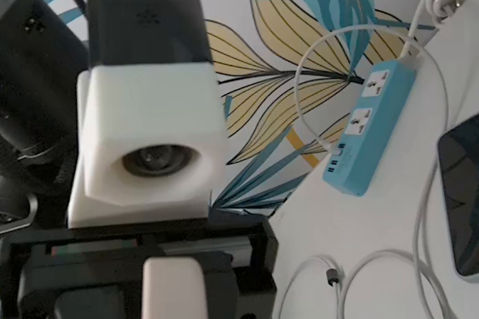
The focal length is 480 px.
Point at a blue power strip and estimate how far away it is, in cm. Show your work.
Location: (349, 172)
Opposite edges: (340, 190), (398, 61)
Apparent size = sqrt((398 - 340)^2 + (190 - 61)^2) = 141 px
Physical size ≈ 16.1 cm
Depth = focal length * physical size / apparent size = 480 * 16.1 / 141 = 54.8 cm
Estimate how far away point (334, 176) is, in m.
0.582
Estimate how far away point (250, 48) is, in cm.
68.1
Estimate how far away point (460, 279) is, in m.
0.406
